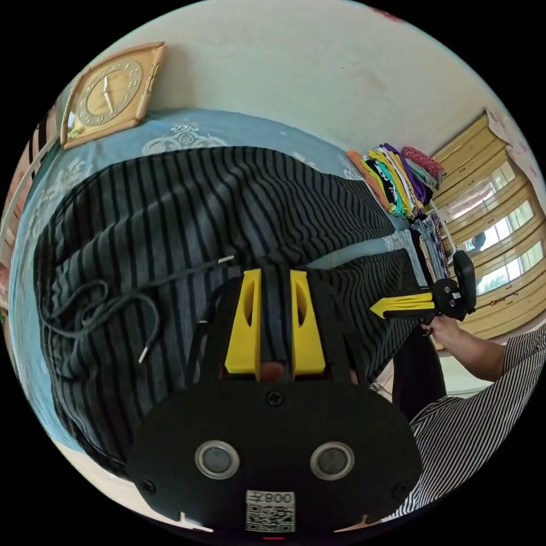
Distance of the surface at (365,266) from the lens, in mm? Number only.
435
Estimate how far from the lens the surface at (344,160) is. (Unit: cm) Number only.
79.0
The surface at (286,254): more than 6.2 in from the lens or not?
yes
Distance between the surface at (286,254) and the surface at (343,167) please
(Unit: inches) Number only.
31.3
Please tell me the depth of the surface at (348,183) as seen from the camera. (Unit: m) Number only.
0.616
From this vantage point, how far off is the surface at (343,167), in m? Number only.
0.727
